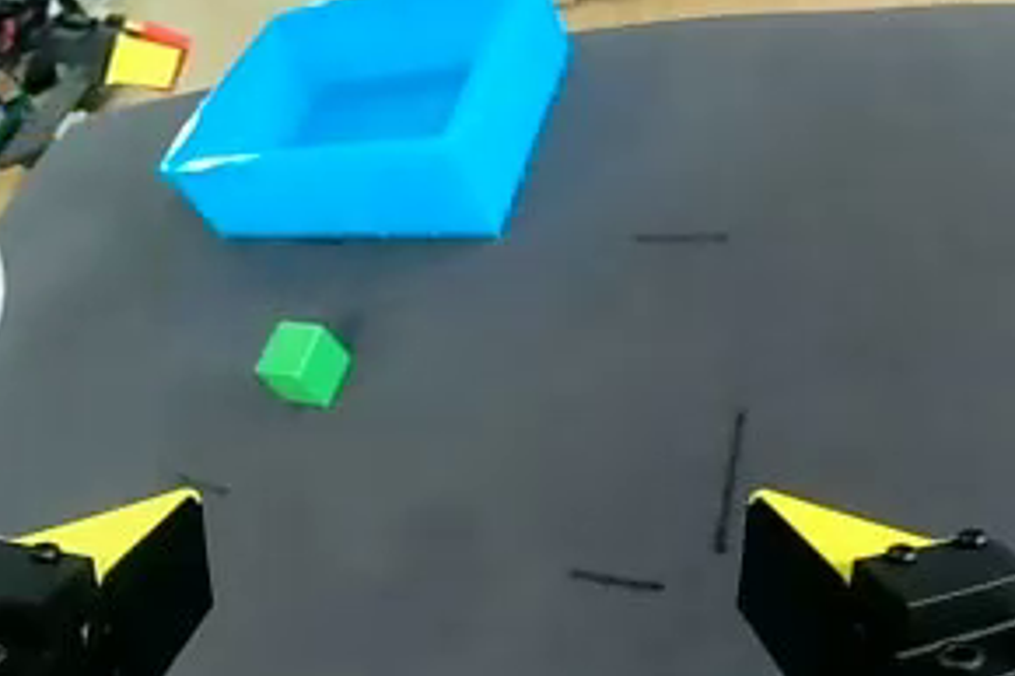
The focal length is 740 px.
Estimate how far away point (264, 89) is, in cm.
50.8
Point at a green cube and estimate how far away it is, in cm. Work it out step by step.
Location: (299, 359)
Edge pixels: (268, 344), (343, 382)
Size in pixels = sqrt((343 - 268)**2 + (382 - 344)**2) = 84 px
Physical size ~ 4.2 cm
Distance = focal length * physical size / size in pixels = 740 * 4.2 / 84 = 37.0 cm
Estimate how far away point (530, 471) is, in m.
0.30
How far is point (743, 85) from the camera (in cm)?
39.8
